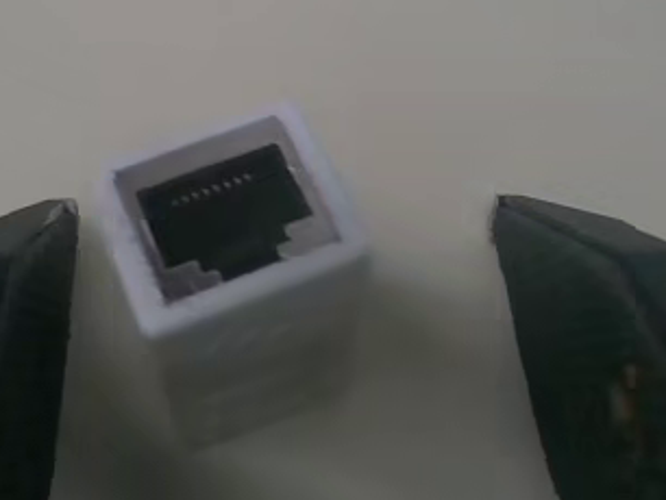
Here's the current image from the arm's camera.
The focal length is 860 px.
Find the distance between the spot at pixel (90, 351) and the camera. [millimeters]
98 millimeters.
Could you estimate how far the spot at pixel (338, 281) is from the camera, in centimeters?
8.6 centimeters.
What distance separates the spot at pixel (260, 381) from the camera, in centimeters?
9.1 centimeters.
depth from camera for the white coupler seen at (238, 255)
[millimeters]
82 millimeters.
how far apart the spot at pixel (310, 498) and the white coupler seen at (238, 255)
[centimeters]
3.0 centimeters.
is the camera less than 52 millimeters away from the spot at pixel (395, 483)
No.
